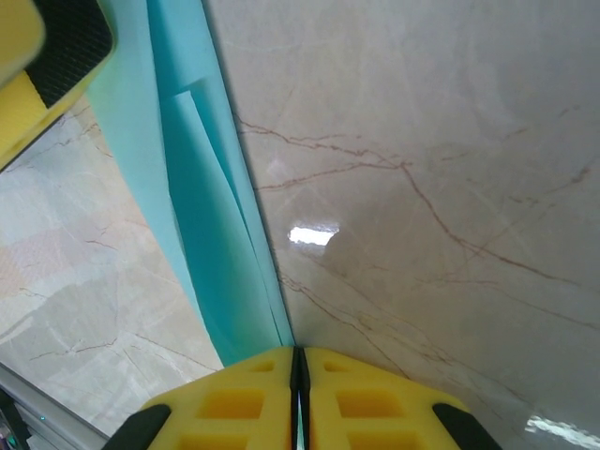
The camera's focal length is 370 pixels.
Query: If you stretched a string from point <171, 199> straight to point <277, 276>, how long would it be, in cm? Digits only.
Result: 3.5
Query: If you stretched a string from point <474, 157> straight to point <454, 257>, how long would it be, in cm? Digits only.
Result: 1.7
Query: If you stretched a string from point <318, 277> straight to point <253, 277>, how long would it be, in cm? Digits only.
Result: 1.7
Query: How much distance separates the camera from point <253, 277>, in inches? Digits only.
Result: 3.5
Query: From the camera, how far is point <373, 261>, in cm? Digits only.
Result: 7.1
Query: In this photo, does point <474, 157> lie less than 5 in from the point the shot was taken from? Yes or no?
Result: yes
